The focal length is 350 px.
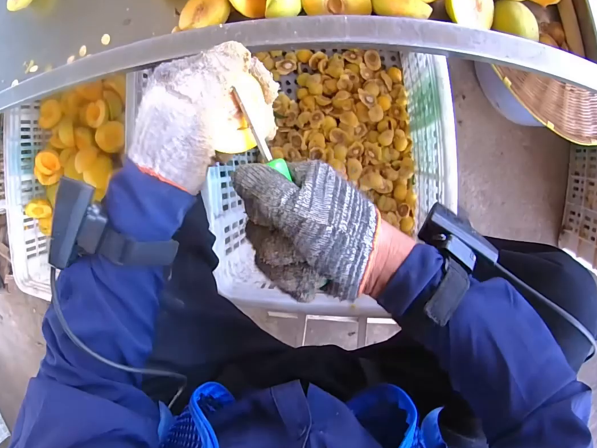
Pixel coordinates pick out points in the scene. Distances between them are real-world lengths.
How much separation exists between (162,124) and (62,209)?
0.105 meters

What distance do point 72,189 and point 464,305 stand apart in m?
0.307

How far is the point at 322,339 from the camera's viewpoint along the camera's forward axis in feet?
2.704

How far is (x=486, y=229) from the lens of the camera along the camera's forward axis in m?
0.707

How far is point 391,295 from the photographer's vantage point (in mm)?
256

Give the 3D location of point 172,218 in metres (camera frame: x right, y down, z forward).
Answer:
(-0.096, -0.005, 0.258)

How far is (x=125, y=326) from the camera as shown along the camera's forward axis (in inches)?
10.12

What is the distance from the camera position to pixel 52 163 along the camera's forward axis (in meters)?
0.587

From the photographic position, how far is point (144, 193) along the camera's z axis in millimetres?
233

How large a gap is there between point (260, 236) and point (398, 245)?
103 millimetres

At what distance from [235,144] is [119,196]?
0.094m

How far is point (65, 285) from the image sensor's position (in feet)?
0.809

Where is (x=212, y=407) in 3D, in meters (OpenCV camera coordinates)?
(-0.084, 0.193, 0.326)

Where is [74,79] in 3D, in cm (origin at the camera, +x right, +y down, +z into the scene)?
(-23.2, -16.8, 30.2)

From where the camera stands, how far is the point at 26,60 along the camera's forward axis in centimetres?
35.8

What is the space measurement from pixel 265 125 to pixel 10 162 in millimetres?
642

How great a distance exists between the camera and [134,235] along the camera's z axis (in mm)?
240
